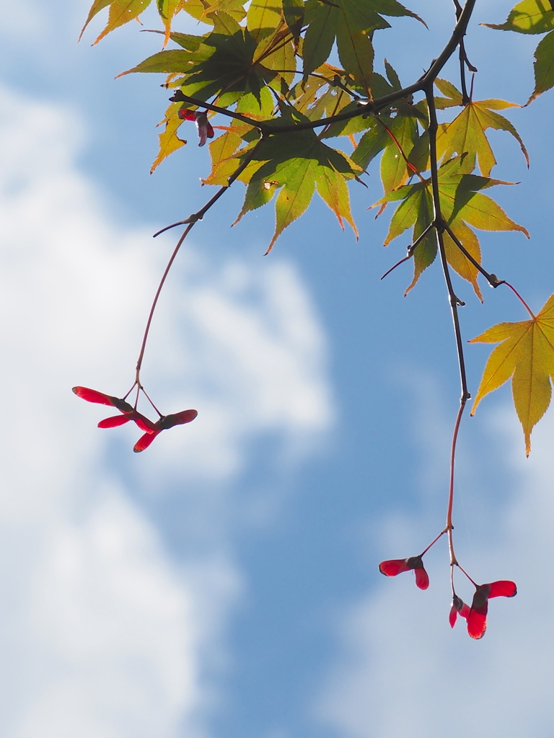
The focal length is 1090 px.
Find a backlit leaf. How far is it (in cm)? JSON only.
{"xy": [299, 178], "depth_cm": 47.7}
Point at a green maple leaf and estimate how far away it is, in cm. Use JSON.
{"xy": [455, 214], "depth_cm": 47.6}
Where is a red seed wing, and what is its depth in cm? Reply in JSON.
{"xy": [94, 396], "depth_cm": 42.3}
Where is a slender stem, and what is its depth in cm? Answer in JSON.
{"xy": [451, 304], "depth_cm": 42.1}
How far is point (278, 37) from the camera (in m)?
0.45
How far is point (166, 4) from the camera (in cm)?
45.6
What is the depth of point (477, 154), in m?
0.53
